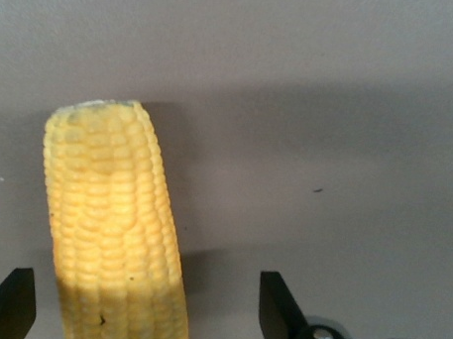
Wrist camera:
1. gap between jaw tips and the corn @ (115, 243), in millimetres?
~49 millimetres.
